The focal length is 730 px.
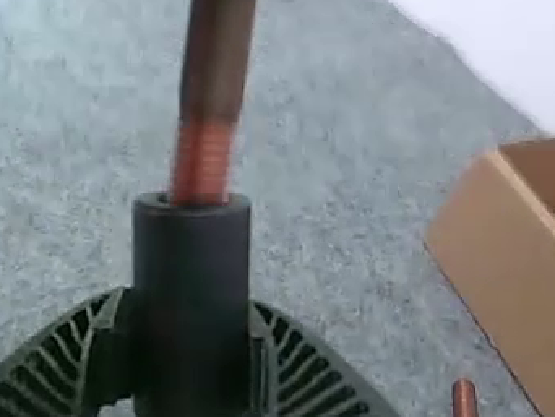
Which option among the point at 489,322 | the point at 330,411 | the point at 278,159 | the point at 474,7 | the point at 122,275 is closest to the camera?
the point at 330,411

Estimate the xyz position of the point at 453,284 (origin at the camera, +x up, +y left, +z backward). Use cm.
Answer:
(-3.8, -8.9, -37.9)

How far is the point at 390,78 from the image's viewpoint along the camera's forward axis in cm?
49.8

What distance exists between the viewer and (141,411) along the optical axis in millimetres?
126

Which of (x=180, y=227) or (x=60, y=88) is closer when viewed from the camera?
(x=180, y=227)

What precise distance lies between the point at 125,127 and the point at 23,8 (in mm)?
111

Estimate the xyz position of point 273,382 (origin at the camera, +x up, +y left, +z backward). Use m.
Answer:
(-0.025, 0.001, -0.107)

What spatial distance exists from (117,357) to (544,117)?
46.2cm

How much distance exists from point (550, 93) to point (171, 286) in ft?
1.49

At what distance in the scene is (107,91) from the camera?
0.40 m

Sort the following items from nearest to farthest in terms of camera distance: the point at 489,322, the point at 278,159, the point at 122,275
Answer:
the point at 122,275 → the point at 489,322 → the point at 278,159

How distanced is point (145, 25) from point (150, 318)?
1.182 ft

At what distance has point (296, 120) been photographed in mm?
432

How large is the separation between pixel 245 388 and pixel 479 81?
451 millimetres

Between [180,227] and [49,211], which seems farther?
[49,211]

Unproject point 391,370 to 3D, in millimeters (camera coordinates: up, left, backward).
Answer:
(-72, -50, -331)

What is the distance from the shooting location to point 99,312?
4.79 inches

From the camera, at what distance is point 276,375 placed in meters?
0.11

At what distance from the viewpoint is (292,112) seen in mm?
437

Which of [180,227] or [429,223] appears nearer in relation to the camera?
[180,227]

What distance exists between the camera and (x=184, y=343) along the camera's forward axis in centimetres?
12.0

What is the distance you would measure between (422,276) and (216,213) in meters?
0.28

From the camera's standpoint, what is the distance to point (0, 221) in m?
0.31
